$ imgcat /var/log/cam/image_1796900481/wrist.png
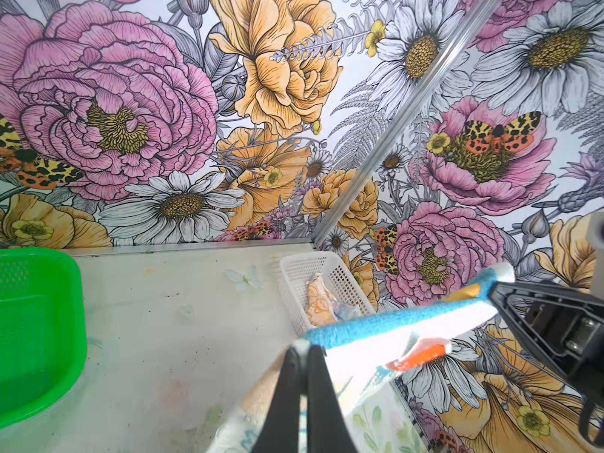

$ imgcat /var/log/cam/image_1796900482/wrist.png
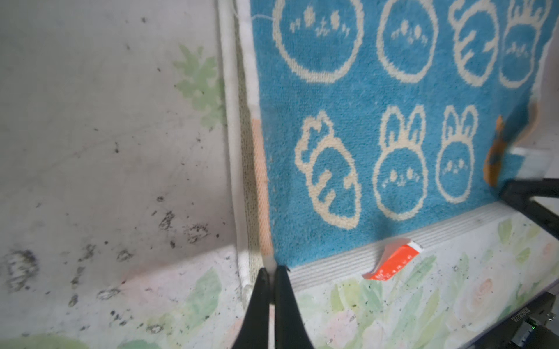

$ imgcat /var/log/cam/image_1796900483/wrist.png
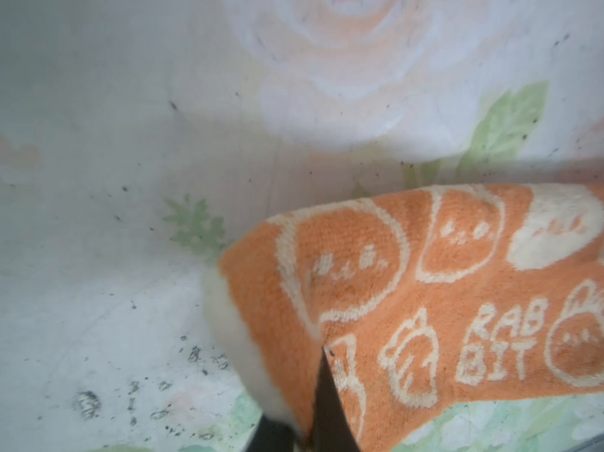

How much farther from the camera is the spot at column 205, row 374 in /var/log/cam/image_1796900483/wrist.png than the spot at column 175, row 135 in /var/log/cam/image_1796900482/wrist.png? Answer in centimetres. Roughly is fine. 5
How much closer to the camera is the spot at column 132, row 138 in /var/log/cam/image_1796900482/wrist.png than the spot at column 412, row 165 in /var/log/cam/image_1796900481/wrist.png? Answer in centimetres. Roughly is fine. 71
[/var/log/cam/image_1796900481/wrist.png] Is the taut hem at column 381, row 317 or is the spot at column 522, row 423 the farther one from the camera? spot at column 522, row 423
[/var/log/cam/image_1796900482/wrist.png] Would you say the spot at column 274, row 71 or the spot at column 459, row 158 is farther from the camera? spot at column 459, row 158
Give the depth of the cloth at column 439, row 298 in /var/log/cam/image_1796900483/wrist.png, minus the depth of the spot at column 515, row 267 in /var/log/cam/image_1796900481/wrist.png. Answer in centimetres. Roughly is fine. -50
